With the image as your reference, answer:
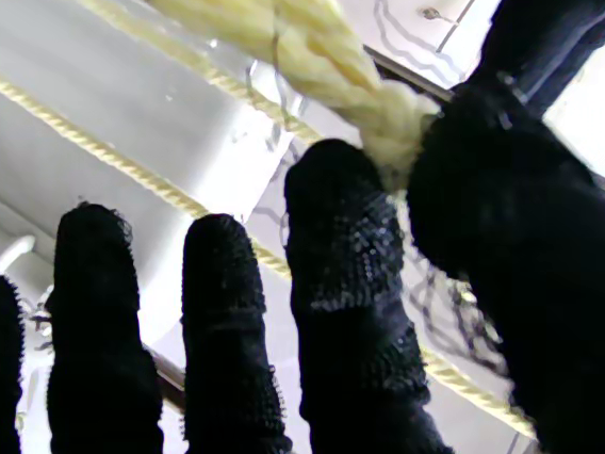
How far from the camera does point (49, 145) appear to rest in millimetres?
195

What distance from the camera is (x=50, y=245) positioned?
0.618 feet

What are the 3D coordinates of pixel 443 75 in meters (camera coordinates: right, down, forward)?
(0.149, -0.166, 0.672)

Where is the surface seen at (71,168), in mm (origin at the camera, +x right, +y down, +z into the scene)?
(-81, -20, 195)

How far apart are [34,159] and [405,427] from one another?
155 millimetres

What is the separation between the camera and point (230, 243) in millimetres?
130

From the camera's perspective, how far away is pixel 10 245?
0.600 feet

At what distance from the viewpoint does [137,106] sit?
0.190 m

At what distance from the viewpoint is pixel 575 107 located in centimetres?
66.1

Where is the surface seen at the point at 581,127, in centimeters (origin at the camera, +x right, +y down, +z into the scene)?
(27.9, -10.3, 65.4)

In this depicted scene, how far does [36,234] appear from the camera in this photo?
0.619 feet

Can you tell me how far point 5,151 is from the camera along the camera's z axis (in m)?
0.195

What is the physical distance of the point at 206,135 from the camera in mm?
188
